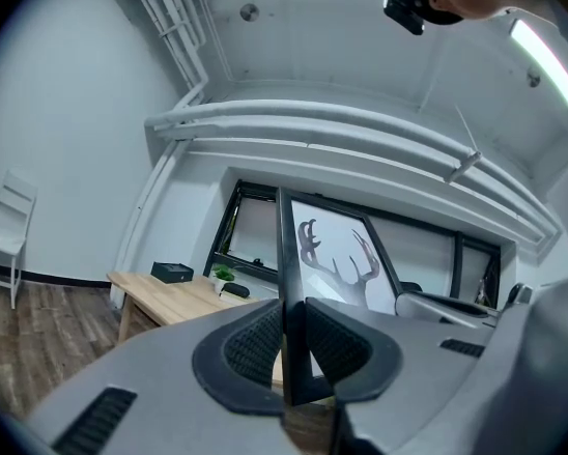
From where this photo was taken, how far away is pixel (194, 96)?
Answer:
1.37 m
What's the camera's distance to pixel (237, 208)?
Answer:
1.76 m
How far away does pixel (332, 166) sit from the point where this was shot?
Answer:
1.33 m
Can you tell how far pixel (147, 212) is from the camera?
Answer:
1.33 m
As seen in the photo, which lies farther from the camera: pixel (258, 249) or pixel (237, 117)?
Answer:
Pixel (258, 249)
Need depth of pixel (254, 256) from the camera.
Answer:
1.69 m
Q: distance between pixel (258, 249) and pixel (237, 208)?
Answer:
0.52 m
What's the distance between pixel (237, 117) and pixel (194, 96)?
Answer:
0.83 m
